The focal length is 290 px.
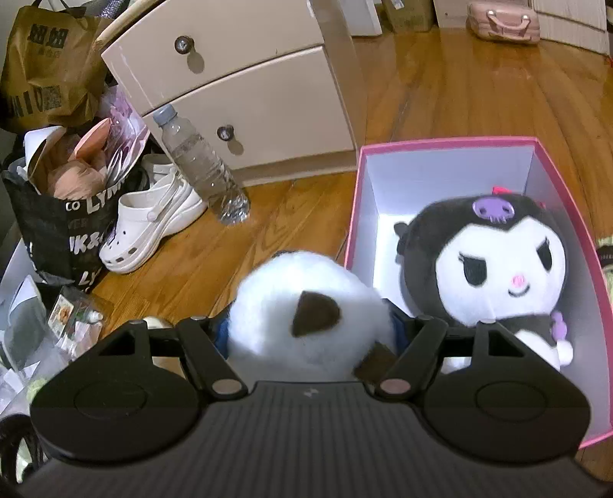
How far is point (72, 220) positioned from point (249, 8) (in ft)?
1.415

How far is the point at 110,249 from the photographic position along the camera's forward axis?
0.454 m

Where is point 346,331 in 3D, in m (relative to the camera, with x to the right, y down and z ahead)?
(0.013, 0.033, 0.094)

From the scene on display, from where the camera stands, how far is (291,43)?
28.1 centimetres

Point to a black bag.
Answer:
(58, 230)

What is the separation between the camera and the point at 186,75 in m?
0.325

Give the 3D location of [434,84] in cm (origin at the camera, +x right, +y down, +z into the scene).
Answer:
(29.9, -36.4, 56.7)

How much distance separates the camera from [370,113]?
553mm

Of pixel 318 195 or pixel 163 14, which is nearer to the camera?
pixel 163 14

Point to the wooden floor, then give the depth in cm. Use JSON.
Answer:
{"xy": [460, 95], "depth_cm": 50.5}

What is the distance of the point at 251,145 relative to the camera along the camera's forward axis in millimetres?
415

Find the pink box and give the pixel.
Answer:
[567, 214]

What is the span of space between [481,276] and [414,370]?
13.2 centimetres

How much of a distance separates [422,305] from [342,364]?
13.3 centimetres

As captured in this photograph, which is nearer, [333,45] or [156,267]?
[333,45]

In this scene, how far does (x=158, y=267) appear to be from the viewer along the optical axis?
46.1 cm

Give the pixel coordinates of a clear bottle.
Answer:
(199, 164)

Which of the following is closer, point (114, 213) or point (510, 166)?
point (510, 166)

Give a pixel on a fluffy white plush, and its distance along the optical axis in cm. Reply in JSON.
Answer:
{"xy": [303, 310], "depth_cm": 9.6}

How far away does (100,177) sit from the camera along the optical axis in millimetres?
410

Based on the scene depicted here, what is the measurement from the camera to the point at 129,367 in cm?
5.9

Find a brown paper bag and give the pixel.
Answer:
(50, 65)

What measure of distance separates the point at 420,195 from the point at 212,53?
1.046ft
